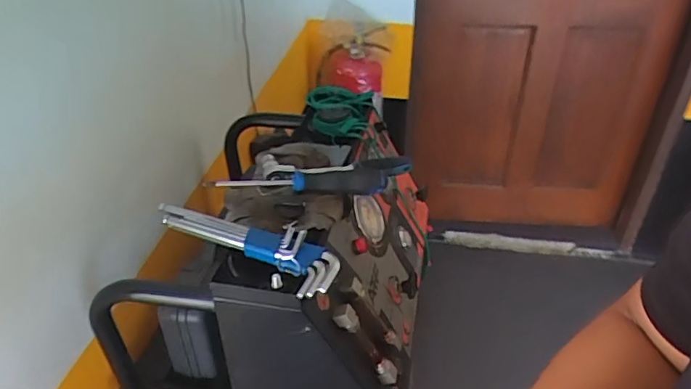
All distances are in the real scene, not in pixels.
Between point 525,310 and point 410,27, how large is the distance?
1.138 meters

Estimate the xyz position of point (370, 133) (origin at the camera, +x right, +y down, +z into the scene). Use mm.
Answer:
(36, -88, 770)

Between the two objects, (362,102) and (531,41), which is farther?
(531,41)

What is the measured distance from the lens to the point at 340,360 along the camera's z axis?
546 mm

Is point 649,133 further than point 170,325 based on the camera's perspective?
Yes

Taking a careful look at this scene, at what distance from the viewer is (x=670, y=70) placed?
168.7cm

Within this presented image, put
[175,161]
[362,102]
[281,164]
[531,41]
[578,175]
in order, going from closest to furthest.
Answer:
1. [281,164]
2. [362,102]
3. [175,161]
4. [531,41]
5. [578,175]

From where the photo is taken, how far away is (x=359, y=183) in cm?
60.9

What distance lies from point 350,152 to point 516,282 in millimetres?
1465

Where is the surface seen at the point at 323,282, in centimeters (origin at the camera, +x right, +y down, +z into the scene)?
(-2.0, 8.1, 48.9)

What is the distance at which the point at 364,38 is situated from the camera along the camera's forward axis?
1.360m

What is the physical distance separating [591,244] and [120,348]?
1740mm

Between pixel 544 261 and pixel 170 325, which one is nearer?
pixel 170 325

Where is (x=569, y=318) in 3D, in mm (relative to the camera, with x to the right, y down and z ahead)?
(853, 472, 2032)

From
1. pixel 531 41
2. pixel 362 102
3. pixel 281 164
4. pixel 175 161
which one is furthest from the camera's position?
pixel 531 41

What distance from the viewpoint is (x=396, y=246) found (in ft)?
2.476

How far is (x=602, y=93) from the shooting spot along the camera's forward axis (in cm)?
174.5

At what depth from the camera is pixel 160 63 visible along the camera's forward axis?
667mm

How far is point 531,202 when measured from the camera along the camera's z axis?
1.922 metres

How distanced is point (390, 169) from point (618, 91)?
4.683 ft

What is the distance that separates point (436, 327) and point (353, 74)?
39.98 inches

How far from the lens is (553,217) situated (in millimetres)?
1940

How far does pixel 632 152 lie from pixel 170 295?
1.782 meters
